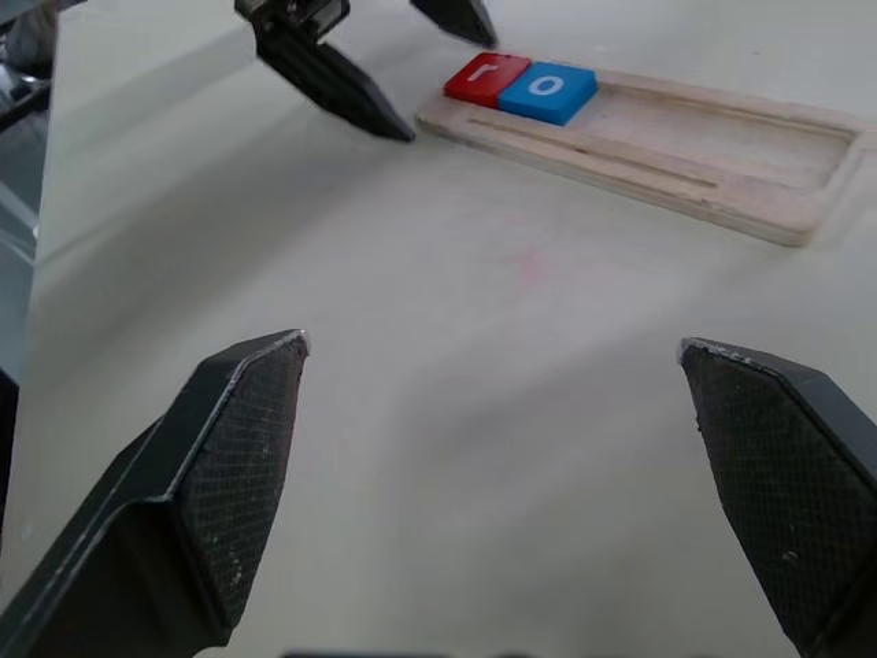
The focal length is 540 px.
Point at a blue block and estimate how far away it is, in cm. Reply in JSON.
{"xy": [550, 92], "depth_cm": 22.1}
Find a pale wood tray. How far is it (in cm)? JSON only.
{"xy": [759, 167], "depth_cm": 17.5}
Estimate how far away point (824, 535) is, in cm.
6.4
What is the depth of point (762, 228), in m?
0.16
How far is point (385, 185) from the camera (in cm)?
22.7
